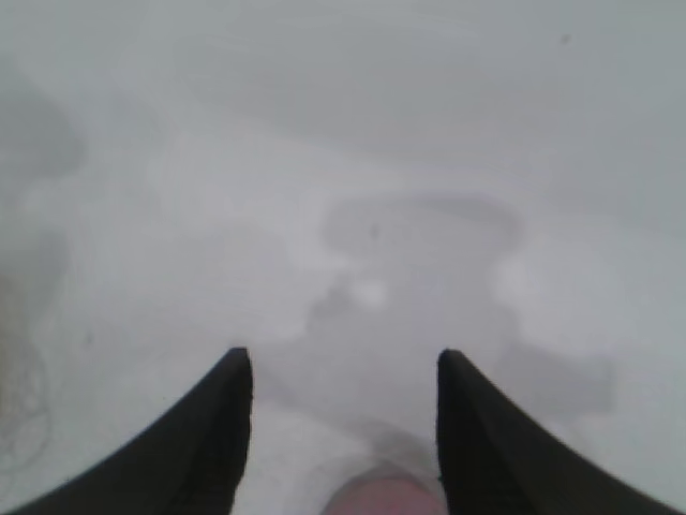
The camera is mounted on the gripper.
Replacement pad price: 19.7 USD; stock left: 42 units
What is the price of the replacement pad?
The replacement pad costs 19.7 USD.

Which of the spot near (375, 499) and the spot at pixel (165, 29) is at the greater distance from the camera?
the spot at pixel (165, 29)

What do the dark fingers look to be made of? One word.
Plastic

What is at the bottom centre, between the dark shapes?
A rounded pinkish object

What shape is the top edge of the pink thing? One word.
Curved

